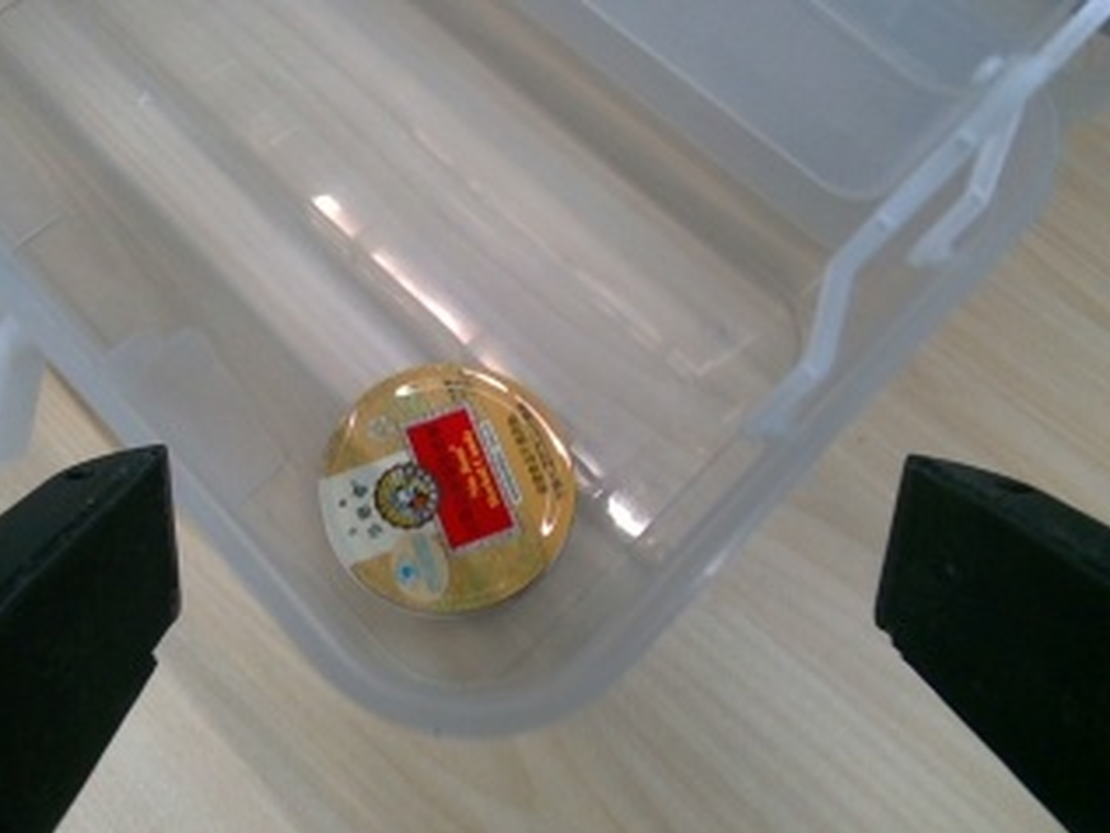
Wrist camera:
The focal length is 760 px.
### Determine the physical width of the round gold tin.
68 millimeters

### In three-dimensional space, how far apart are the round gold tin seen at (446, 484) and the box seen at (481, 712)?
66 millimeters

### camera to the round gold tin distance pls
205 millimeters

